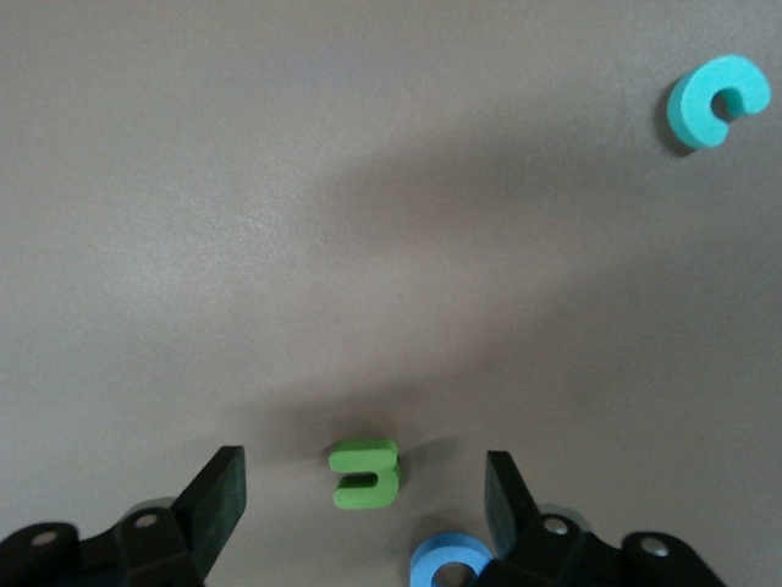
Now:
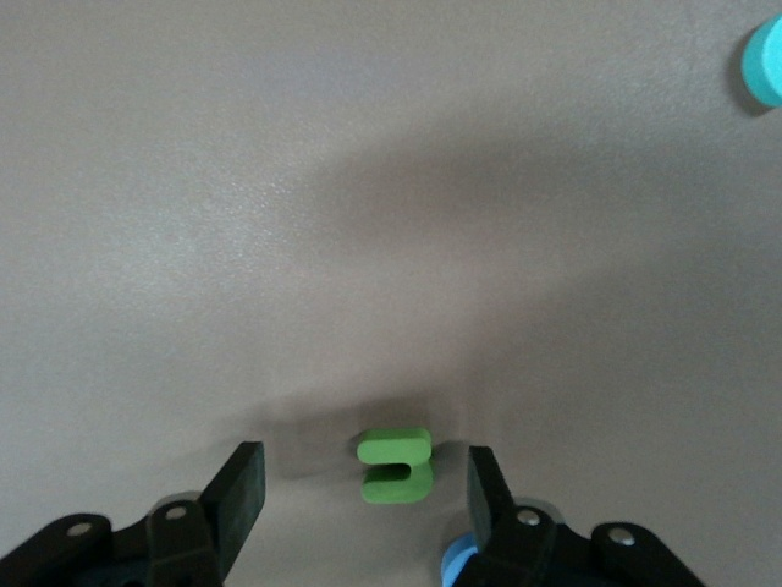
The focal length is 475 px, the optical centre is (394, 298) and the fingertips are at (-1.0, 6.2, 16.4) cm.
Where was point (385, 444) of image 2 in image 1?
[354, 455]
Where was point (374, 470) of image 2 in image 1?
[345, 477]
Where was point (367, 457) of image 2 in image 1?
[337, 467]
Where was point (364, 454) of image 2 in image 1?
[335, 464]
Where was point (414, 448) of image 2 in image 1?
[381, 458]
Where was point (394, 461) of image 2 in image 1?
[362, 470]
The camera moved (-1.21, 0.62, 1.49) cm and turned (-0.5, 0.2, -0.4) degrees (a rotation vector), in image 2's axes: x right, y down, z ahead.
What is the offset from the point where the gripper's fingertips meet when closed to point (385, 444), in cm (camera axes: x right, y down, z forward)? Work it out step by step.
In image 1: (354, 455)
Lens distortion: small
Corrected for the turn = (354, 455) rotated by (0.5, -0.2, 0.4) degrees = (351, 450)
Disparity in x = 351 - 385 = -34 px
Pixels from centre = 351 - 394 = -43 px
Depth = (focal length × move right - pixels from centre × move ahead) / disparity = (475 × (-1.21) - (-43) × 1.49) / (-34) = (-574.75 - (-64.07)) / (-34) = -510.68 / (-34) = 15.0 cm
Right of the camera = (x - centre x) × depth / focal length = (385 - 394) × 15.0 / 475 = -0.3 cm
Down from the camera = (y - centre y) × depth / focal length = (444 - 298) × 15.0 / 475 = 4.6 cm
Offset = (right, down, depth) - fingertips = (-0.3, 4.6, 15.0) - (-1.0, 6.2, 16.4) = (0.7, -1.6, -1.4) cm
Between the fingers? maybe
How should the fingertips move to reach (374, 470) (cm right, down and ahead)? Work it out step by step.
In image 1: (345, 477)
Lens distortion: small
Corrected for the turn = (345, 477) rotated by (0.5, -0.2, 0.4) degrees = (342, 472)
Disparity in x = 342 - 374 = -32 px
Pixels from centre = 342 - 394 = -52 px
Depth = (focal length × move right - pixels from centre × move ahead) / disparity = (475 × (-1.21) - (-52) × 1.49) / (-32) = (-574.75 - (-77.48)) / (-32) = -497.27 / (-32) = 15.5 cm
Right of the camera = (x - centre x) × depth / focal length = (374 - 394) × 15.5 / 475 = -0.7 cm
Down from the camera = (y - centre y) × depth / focal length = (470 - 298) × 15.5 / 475 = 5.6 cm
Offset = (right, down, depth) - fingertips = (-0.7, 5.6, 15.5) - (-1.0, 6.2, 16.4) = (0.3, -0.6, -0.9) cm
Between the fingers? yes
